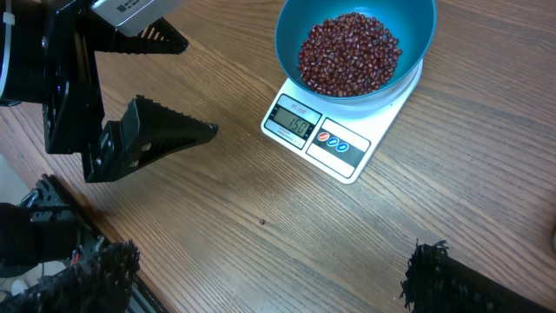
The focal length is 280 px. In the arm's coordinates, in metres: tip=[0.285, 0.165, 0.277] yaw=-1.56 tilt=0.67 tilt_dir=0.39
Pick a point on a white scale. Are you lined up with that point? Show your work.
White scale: pixel (331, 131)
Spot straight below the gripper: (339, 222)
Offset right in the image ≈ -0.005 m
Offset up in the image ≈ 0.117 m
Image right, in the arm's axes = (cos(yaw), sin(yaw)) = (cos(-1.56), sin(-1.56)) = (0.011, -1.000)
Image up, in the arm's axes = (-sin(yaw), cos(yaw)) = (1.000, 0.011)
Move = offset right * image right + offset up * image up = -0.005 * (0.011, -1.000) + 0.117 * (1.000, 0.011) = (0.117, 0.006) m
New position = tip + move = (0.285, 0.165) + (0.117, 0.006) = (0.402, 0.171) m
Distance to move = sqrt(0.117^2 + 0.006^2) = 0.117 m
Lined up (within 0.02 m)? 0.117 >= 0.02, so no
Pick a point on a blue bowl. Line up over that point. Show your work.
Blue bowl: pixel (406, 16)
Spot straight below the gripper: (339, 222)
Offset right in the image ≈ 0.090 m
Offset up in the image ≈ 0.236 m
Image right, in the arm's axes = (cos(yaw), sin(yaw)) = (cos(-1.56), sin(-1.56)) = (0.011, -1.000)
Image up, in the arm's axes = (-sin(yaw), cos(yaw)) = (1.000, 0.011)
Move = offset right * image right + offset up * image up = 0.090 * (0.011, -1.000) + 0.236 * (1.000, 0.011) = (0.237, -0.087) m
New position = tip + move = (0.285, 0.165) + (0.237, -0.087) = (0.522, 0.078) m
Distance to move = sqrt(0.237^2 + (-0.087)^2) = 0.252 m
Lined up already (within 0.02 m)? 0.252 >= 0.02, so no
